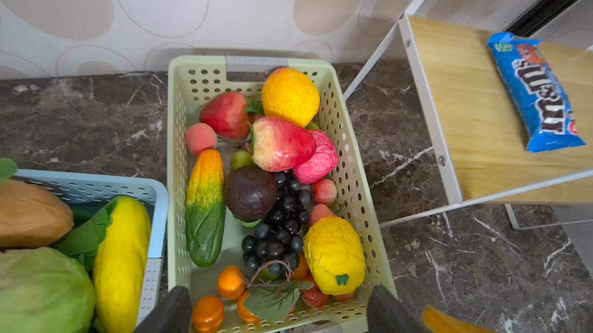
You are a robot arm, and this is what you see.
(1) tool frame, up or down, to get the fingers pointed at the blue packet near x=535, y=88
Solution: up
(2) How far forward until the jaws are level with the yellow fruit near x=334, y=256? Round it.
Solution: 0.11 meters
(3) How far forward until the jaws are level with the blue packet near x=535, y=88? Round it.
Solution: 0.18 meters
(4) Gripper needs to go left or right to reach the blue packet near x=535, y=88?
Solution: right
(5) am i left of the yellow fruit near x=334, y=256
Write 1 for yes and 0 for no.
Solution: 1
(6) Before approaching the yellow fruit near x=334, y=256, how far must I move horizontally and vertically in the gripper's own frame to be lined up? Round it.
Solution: 0.06 meters right, then 0.09 meters down
